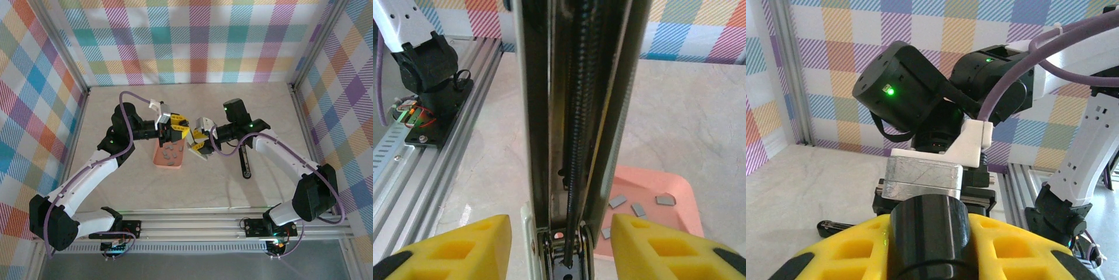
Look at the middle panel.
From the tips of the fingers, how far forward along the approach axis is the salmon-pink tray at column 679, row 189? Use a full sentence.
For the fingertips to be even with the salmon-pink tray at column 679, row 189, the arm must advance 20.8 cm.

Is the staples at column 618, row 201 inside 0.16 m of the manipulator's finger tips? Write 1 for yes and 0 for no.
0

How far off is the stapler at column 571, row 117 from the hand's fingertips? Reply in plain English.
Straight-line range from the fingertips to the stapler at column 571, row 117: 5.0 cm.

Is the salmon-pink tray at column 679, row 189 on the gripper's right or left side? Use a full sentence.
For alignment with the salmon-pink tray at column 679, row 189, the direction of travel is right.

